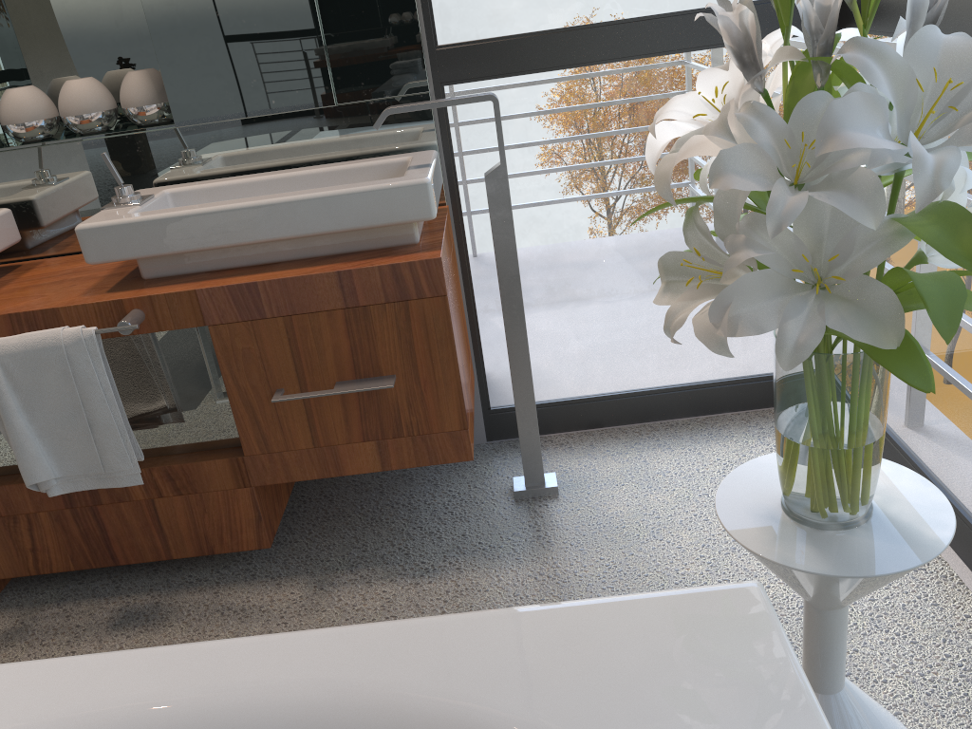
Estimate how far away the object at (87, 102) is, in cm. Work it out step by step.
Edge pixels: (57, 105), (117, 105)
Physical size ≈ 14.9 cm
Apparent size = 117 − 57 = 60 px
Focal length ≈ 840 px
Distance from the camera = focal length × physical size ÷ apparent size = 840 × 14.9 ÷ 60 = 208.6 cm
